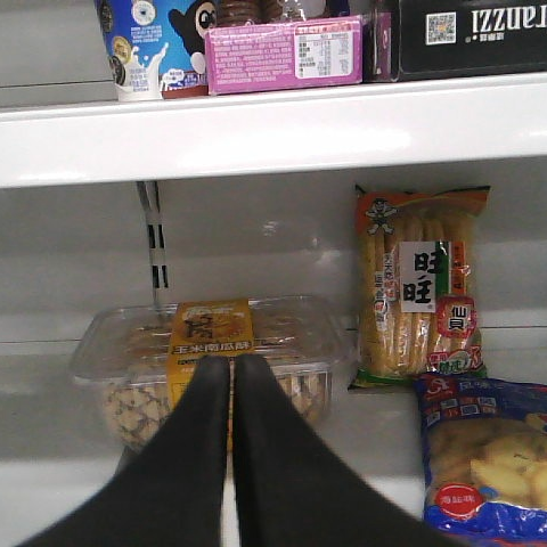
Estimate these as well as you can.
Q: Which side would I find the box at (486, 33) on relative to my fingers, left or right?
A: right
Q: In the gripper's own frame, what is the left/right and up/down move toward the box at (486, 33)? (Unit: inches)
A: right 4.5 in, then up 2.8 in
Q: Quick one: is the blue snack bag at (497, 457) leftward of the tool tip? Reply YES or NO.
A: NO
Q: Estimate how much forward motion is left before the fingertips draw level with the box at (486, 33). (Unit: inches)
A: 6.5 in
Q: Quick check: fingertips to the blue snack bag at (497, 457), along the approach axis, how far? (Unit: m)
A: 0.225 m
